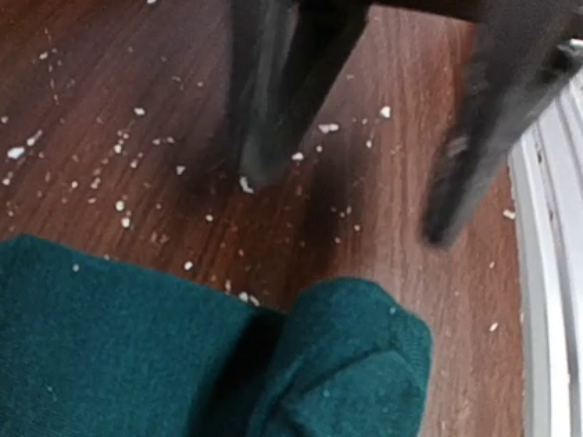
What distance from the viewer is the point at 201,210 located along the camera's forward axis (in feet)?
0.456

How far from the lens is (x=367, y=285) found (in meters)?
0.096

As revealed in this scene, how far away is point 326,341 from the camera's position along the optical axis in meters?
0.085

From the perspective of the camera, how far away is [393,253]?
0.152 metres

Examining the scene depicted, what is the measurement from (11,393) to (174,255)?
0.058 meters

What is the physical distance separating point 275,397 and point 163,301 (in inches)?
1.76

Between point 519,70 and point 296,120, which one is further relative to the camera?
point 296,120

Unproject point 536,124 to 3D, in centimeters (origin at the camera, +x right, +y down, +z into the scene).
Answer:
(13.8, -5.7, 23.8)

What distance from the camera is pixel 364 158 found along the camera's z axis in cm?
17.3

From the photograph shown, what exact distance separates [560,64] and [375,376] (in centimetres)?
8.8

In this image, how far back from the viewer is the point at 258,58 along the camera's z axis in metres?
0.102

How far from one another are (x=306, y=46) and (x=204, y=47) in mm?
70

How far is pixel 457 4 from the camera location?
5.00 inches

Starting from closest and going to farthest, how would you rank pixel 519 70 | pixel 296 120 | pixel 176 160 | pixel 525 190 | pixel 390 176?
pixel 519 70
pixel 296 120
pixel 176 160
pixel 390 176
pixel 525 190

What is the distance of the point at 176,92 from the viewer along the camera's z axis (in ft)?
0.535

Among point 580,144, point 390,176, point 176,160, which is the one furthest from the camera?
point 580,144

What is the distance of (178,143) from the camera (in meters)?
0.150

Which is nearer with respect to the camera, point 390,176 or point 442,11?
point 442,11

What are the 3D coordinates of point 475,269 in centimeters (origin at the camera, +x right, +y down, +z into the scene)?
(6.7, 1.8, 16.1)

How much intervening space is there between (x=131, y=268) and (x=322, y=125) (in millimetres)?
95

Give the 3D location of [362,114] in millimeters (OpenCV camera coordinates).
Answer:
(29, -43, 187)

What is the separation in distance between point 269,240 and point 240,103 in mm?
48

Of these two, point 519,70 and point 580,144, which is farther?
point 580,144
